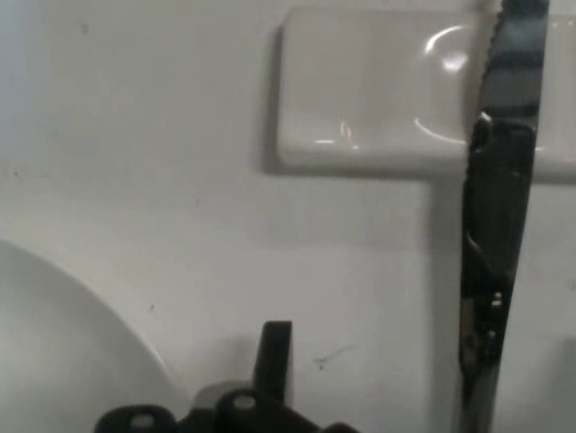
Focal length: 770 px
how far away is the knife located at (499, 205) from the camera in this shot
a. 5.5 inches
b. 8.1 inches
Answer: b.
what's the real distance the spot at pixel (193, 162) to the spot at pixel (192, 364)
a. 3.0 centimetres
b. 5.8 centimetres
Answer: b.
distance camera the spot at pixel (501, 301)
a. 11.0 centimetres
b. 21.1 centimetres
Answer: b.
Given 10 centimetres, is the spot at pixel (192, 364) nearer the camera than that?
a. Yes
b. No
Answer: b.
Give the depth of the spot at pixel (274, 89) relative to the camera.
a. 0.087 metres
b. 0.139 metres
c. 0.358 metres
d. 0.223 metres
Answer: d.
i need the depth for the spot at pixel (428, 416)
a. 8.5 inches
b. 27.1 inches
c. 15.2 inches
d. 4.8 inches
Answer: a.
